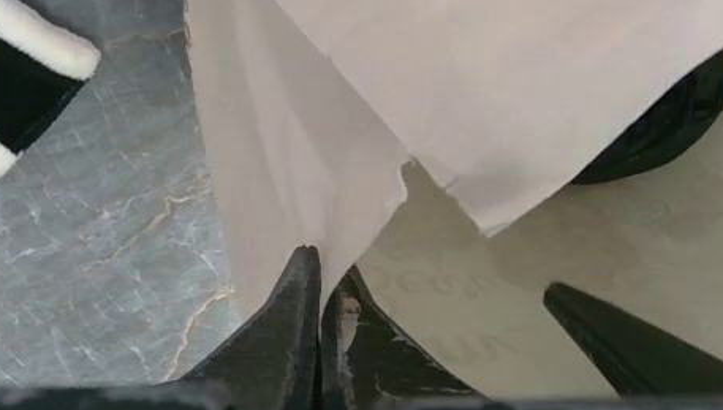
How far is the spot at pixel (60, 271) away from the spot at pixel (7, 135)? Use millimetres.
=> 79 millimetres
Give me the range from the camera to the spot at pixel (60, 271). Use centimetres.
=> 36.1 centimetres
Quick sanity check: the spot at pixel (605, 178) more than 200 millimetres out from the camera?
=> yes
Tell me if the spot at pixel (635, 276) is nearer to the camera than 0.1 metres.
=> no
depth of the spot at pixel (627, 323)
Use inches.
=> 6.8 inches
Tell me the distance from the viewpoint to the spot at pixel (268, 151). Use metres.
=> 0.142 metres
